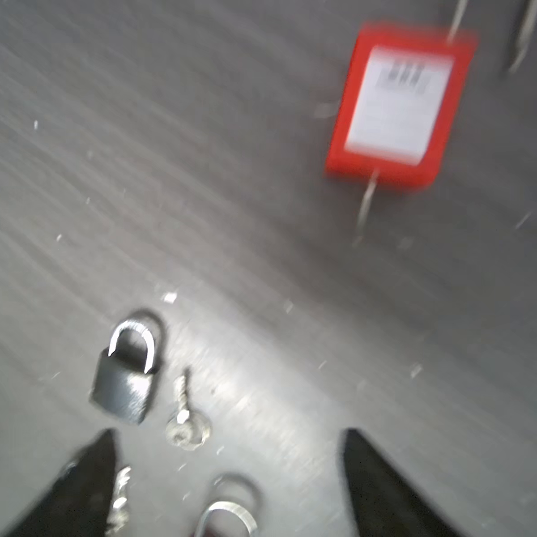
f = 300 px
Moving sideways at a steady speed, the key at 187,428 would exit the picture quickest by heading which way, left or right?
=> left
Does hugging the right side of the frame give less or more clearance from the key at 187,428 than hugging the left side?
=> more
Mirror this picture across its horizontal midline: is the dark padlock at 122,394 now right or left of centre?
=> left
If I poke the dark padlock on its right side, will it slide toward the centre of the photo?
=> no
